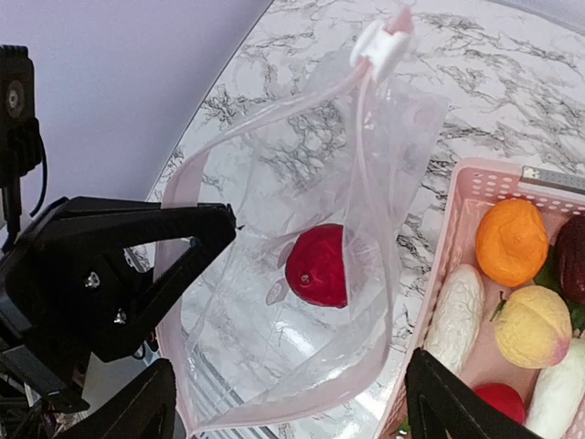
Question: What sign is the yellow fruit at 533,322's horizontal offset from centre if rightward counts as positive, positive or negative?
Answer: positive

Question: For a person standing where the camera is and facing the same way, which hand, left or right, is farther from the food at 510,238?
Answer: left

